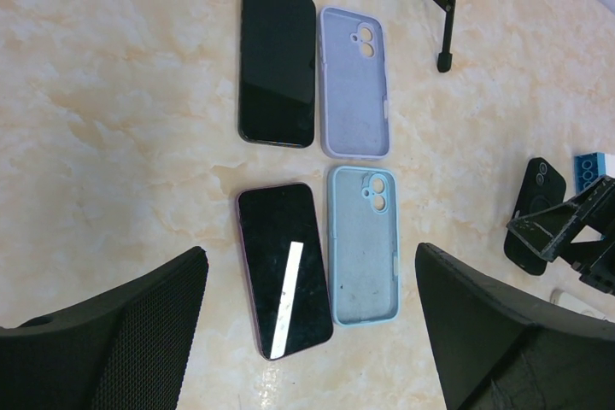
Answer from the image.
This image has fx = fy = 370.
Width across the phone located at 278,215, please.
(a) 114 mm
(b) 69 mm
b
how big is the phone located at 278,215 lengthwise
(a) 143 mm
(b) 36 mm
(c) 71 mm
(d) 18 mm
a
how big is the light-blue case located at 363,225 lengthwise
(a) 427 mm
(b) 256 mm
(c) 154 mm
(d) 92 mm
c
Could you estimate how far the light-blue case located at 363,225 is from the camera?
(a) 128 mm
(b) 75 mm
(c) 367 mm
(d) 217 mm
c
